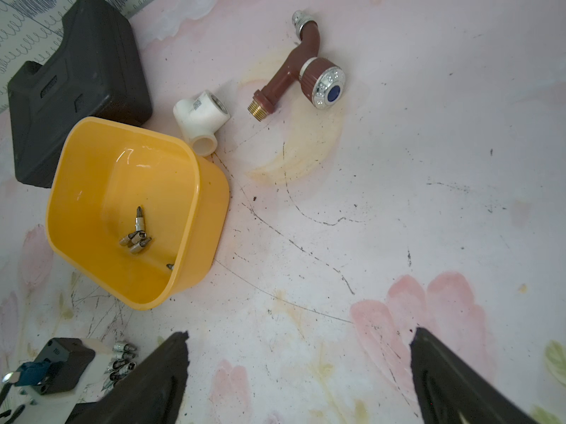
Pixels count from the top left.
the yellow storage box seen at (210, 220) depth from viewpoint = 25.2 centimeters
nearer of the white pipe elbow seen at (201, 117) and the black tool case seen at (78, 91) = the white pipe elbow
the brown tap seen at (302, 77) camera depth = 22.5 centimeters
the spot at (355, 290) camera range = 21.9 centimeters
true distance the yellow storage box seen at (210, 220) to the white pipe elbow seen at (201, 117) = 11.2 centimeters
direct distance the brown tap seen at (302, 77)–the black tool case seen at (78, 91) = 30.7 centimeters
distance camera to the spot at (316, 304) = 23.4 centimeters
